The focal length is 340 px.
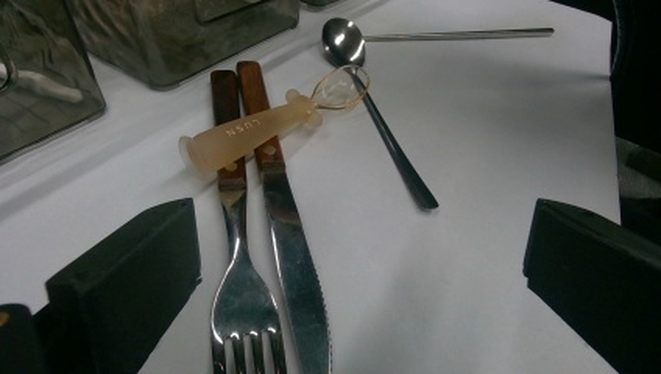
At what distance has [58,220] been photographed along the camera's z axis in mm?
141

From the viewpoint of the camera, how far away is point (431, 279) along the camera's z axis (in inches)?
5.83

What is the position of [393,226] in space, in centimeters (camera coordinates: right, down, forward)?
(3.1, 1.9, 16.5)

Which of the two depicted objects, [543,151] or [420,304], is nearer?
[420,304]

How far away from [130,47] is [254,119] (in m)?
0.097

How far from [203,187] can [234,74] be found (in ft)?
0.286

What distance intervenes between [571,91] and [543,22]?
167mm

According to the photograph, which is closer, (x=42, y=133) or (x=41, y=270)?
(x=41, y=270)

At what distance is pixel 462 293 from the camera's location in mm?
146

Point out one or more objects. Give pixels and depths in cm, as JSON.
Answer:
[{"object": "amber spoon", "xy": [258, 133], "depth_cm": 16.4}]

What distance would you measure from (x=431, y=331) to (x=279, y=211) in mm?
81

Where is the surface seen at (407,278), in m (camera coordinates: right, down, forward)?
(0.033, 0.040, 0.147)

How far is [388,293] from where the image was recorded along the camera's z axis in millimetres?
141

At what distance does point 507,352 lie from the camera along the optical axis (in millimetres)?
132

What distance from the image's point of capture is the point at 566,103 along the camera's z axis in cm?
27.5

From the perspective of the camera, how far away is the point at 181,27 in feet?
0.638

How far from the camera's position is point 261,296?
129 millimetres

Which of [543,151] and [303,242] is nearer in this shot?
[303,242]
